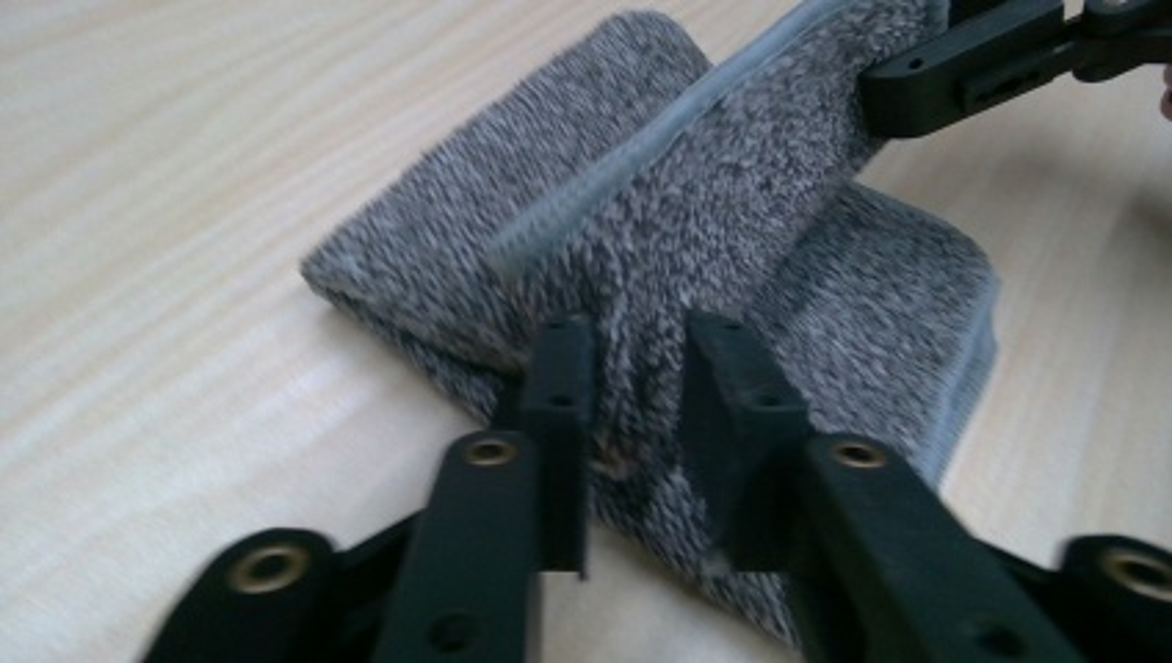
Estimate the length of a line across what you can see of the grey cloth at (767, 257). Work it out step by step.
Real size ~ 15.1 cm
Edges: (536, 73), (966, 416)
Apparent size = sqrt((966 - 536)**2 + (416 - 73)**2) = 550 px
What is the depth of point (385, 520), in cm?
12.4
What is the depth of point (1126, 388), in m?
0.175
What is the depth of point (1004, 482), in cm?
15.2
